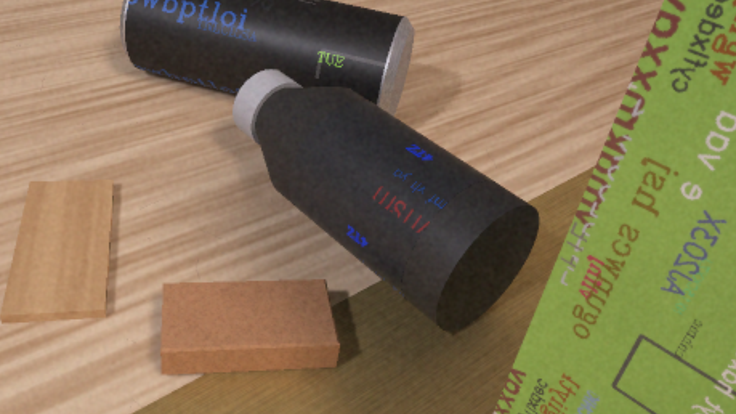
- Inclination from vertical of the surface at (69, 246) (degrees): 90
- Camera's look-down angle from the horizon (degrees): 37
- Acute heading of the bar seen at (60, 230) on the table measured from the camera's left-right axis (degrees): 76
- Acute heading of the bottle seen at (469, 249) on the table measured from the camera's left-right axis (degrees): 47
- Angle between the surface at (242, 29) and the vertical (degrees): 35
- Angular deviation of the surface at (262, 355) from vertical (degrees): 2
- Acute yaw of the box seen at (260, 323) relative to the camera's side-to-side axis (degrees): 12
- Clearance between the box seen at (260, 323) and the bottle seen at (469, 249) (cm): 1.5
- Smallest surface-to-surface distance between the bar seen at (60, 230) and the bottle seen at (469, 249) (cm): 5.4
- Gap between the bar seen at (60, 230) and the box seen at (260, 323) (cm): 1.9
